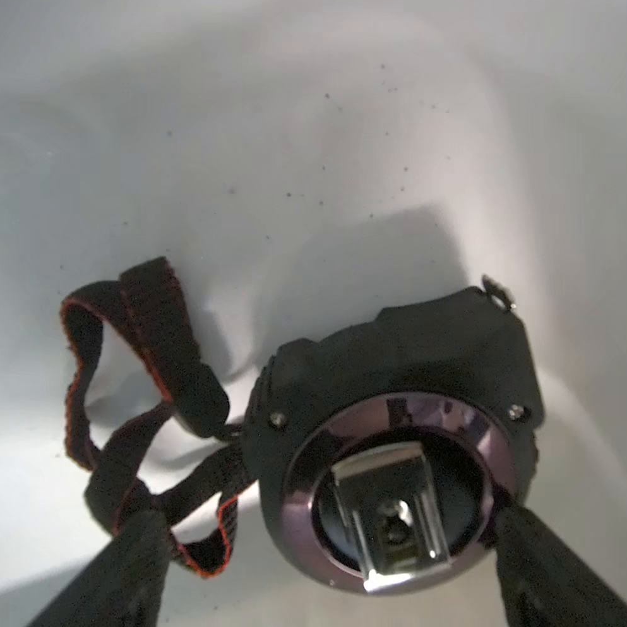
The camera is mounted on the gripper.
### The strap at pixel [131, 343] sits on which side of the fingers, left or right?
left

### Which side would I find the black tape measure at pixel [398, 381] on relative to my fingers, left or right?
right

### Approach-axis distance from fingertips to the strap at pixel [131, 343], please. No need to be exact.
2 cm

### Up or down relative to the camera picture to get the arm pointing at the strap at pixel [131, 343]?
up

### In the image, to point at the black tape measure at pixel [398, 381], up or down for the end effector?
up

